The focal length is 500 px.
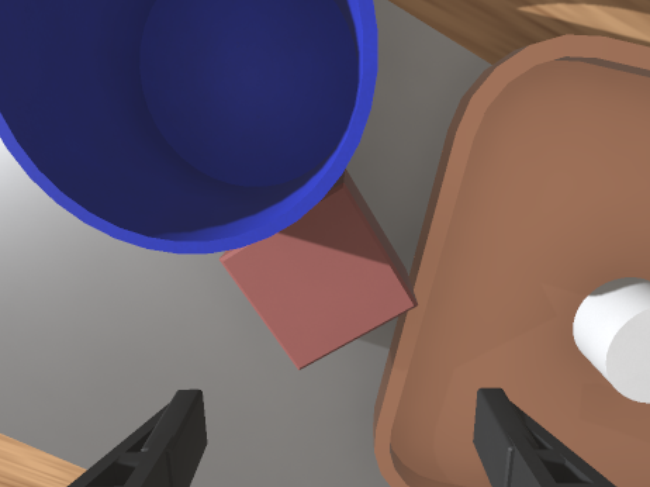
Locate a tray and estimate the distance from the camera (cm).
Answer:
(583, 220), 19.8 cm

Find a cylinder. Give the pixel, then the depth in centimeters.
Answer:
(646, 339), 17.9 centimeters

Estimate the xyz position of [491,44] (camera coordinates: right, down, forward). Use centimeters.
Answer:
(6.1, -7.3, 18.7)

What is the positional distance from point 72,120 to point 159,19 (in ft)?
0.218

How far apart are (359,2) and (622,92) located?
131 mm

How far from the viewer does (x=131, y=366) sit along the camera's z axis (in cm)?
22.9

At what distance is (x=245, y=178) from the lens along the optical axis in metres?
0.200

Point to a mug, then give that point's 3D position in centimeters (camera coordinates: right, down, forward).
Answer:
(177, 78), at (-5.4, -6.0, 19.2)

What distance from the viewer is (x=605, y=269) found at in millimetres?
203

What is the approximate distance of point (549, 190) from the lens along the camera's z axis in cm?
19.6

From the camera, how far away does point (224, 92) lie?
19.2cm

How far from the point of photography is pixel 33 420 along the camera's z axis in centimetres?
23.9

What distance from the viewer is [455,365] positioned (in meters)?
0.218

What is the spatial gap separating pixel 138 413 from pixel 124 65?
0.502 feet

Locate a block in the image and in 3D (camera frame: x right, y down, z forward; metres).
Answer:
(324, 276), at (0.000, 0.011, 0.168)

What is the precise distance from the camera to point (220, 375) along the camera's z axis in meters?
0.228

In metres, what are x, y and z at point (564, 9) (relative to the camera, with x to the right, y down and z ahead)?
(0.086, -0.083, 0.183)
